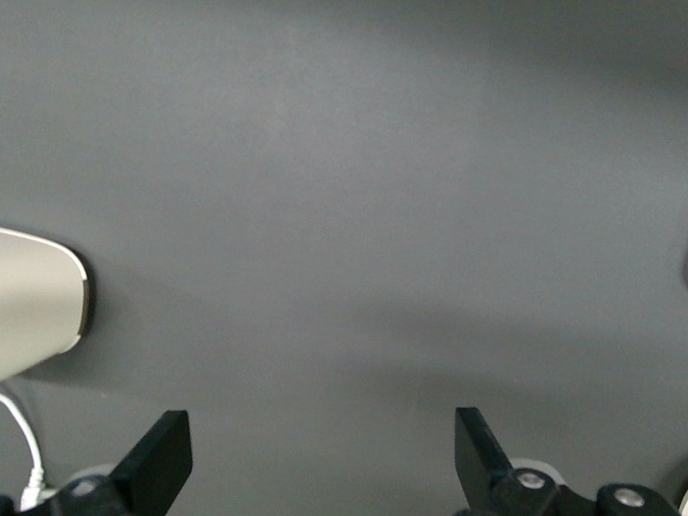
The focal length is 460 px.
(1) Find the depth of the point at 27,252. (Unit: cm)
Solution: 48.7 centimeters
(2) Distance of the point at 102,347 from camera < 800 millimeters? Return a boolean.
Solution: True
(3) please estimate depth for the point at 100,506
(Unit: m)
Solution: 0.100 meters
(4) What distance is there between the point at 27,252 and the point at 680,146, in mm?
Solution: 701 millimeters
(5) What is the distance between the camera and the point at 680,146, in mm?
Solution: 468 millimeters
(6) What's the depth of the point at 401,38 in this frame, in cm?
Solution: 47.6 centimeters
